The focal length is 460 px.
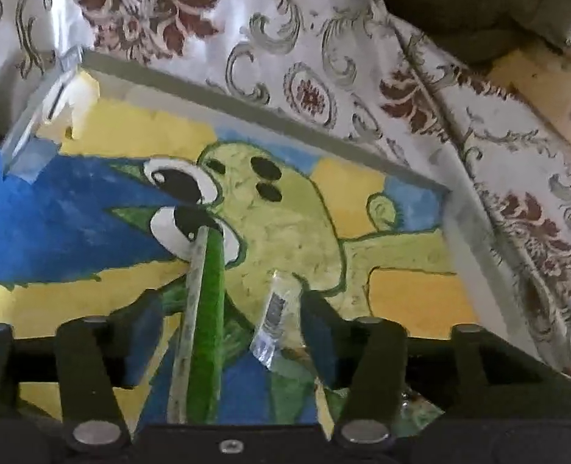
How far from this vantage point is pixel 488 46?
2.101 feet

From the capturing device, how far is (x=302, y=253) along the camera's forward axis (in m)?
0.298

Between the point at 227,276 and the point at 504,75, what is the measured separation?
0.601m

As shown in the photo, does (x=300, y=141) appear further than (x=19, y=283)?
Yes

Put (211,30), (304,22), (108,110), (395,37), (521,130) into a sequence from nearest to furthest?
1. (108,110)
2. (211,30)
3. (304,22)
4. (521,130)
5. (395,37)

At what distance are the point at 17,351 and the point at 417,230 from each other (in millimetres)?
355

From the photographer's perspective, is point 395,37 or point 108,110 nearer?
point 108,110

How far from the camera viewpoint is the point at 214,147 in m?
0.324

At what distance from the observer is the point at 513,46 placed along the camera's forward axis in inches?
24.42

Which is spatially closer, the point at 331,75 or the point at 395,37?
the point at 331,75

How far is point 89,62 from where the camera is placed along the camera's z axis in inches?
11.13

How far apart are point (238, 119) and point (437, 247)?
0.670 ft

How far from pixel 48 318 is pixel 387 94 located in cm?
48.7

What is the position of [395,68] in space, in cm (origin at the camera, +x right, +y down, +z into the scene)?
(15.0, -21.3, 56.8)

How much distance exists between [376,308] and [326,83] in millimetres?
282

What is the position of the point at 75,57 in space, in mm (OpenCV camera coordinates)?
(-141, -118, 270)

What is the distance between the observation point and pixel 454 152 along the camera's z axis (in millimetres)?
489

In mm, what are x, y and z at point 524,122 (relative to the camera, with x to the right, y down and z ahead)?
(322, -136, 533)

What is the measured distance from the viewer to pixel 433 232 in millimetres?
401

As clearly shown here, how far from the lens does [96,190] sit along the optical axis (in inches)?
9.53

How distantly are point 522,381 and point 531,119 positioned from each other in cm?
56.6

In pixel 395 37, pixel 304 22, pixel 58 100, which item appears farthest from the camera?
pixel 395 37

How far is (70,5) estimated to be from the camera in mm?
296
